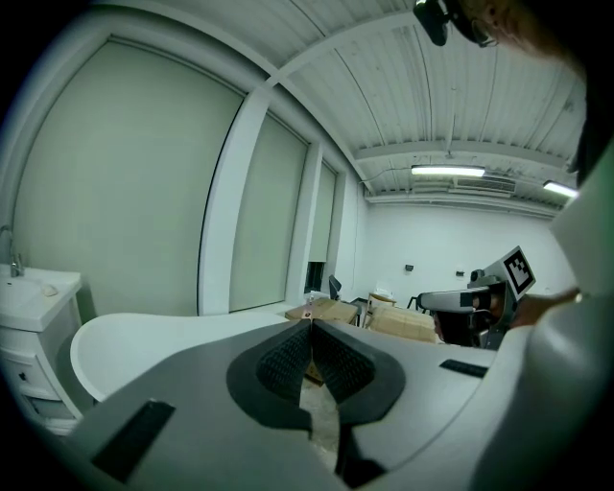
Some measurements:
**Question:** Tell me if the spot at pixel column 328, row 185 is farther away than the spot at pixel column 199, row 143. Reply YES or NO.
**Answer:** YES

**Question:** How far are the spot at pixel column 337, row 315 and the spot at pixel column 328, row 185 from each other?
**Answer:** 2.06 m

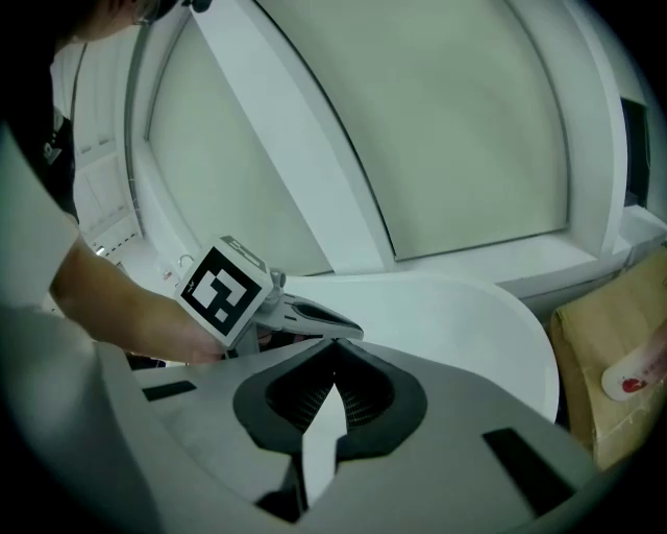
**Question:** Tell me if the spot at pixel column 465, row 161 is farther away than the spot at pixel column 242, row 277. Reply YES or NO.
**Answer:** YES

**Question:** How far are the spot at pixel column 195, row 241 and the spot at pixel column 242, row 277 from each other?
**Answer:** 2.02 m

